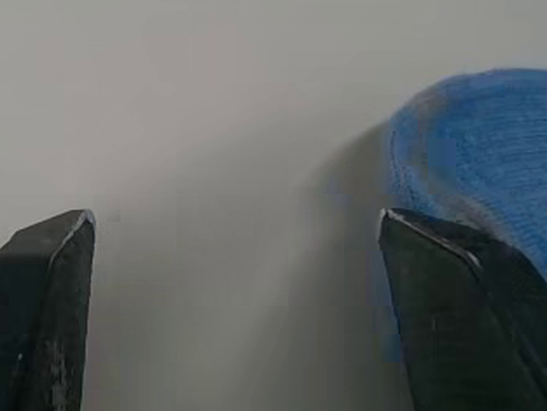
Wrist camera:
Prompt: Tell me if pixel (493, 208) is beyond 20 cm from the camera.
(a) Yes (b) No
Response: b

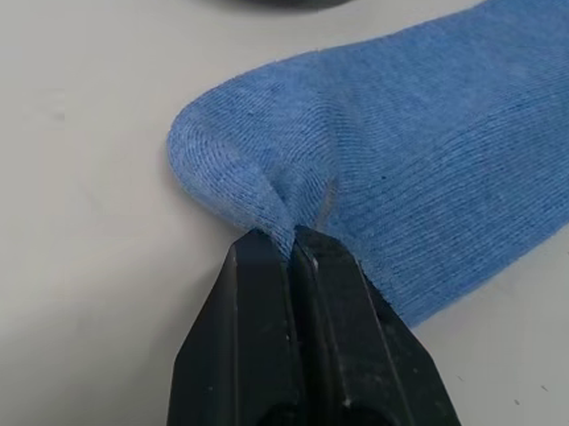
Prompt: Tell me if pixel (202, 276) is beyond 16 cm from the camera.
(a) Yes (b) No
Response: b

